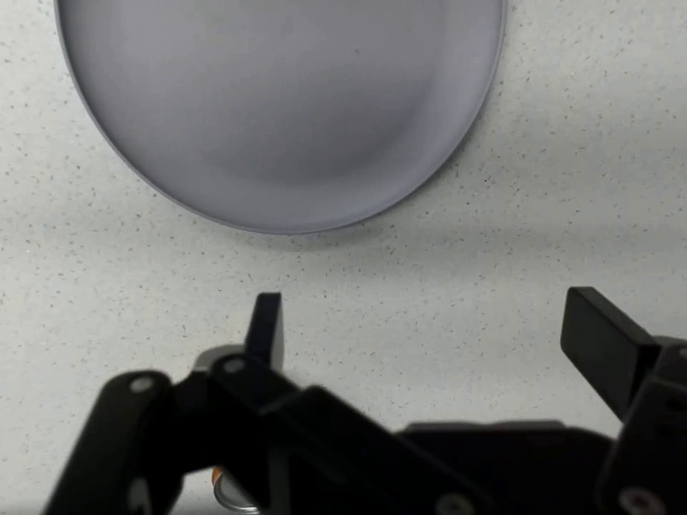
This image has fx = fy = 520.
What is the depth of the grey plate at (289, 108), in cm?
33.5
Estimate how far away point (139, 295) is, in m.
0.400
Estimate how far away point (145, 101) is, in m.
0.330
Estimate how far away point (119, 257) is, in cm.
38.4
